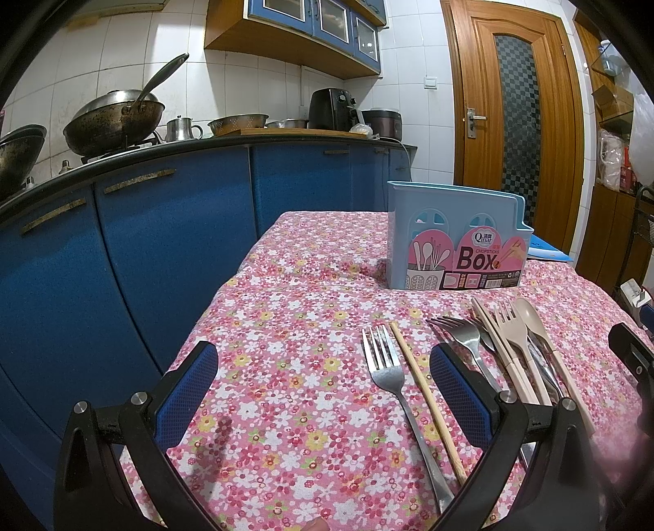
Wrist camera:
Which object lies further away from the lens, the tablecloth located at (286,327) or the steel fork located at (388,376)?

the tablecloth

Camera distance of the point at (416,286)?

approx. 10.5 inches

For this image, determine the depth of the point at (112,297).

approx. 14.1 inches

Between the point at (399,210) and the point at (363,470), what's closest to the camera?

the point at (363,470)

